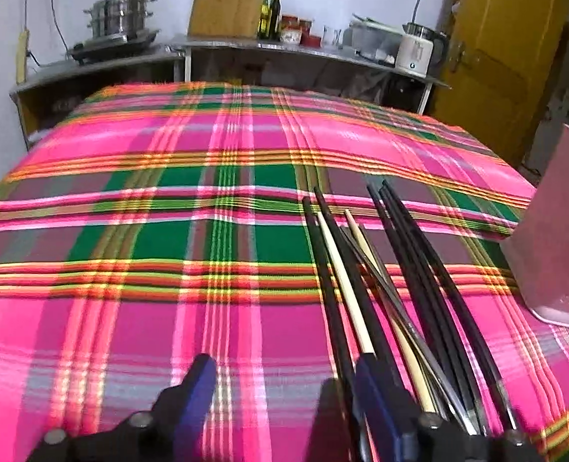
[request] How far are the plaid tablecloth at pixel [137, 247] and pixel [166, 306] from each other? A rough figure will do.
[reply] Close to 5 cm.
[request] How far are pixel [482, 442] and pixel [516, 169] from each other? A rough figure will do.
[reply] Close to 361 cm.
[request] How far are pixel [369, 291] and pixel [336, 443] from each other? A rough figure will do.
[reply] Close to 9 cm.
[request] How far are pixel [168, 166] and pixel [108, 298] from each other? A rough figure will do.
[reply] Close to 14 cm.
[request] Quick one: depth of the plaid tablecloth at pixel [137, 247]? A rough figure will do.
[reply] About 18 cm.
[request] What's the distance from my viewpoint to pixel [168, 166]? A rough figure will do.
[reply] It's roughly 25 cm from the lens.
